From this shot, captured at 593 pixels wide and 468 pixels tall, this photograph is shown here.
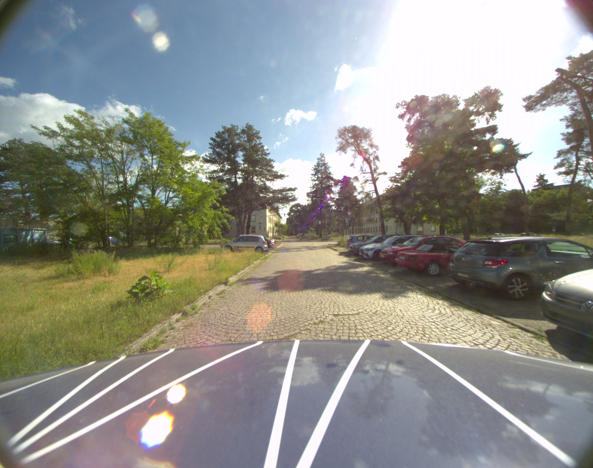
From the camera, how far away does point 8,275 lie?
798cm

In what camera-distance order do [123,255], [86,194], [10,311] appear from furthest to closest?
[86,194]
[123,255]
[10,311]

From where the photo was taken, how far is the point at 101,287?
21.0 ft

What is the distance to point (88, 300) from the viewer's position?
5145 millimetres

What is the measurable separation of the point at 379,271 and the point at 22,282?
13.0 meters

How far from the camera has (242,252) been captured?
13.7 meters

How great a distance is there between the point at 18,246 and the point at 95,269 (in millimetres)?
9481

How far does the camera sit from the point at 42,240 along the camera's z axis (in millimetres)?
14153

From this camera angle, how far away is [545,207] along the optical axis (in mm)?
74316

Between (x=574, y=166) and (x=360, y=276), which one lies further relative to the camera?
(x=574, y=166)

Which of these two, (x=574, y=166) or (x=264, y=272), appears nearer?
(x=264, y=272)

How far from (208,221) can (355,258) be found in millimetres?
11697

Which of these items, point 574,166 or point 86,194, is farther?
point 574,166

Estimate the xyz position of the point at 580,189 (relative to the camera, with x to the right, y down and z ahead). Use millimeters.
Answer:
(50634, -8326, 37247)

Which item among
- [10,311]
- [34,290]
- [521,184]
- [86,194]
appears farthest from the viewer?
[521,184]

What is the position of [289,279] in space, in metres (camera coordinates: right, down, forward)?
(-0.31, 1.58, 7.61)

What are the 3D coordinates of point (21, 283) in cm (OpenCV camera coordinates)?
(-888, 153, 670)

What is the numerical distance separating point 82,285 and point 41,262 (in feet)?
22.9

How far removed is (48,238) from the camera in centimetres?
1446

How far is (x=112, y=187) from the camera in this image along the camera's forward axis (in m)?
16.0

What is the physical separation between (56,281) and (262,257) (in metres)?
9.39

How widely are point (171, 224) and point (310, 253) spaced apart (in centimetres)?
1089

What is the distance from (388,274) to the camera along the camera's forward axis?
8732mm
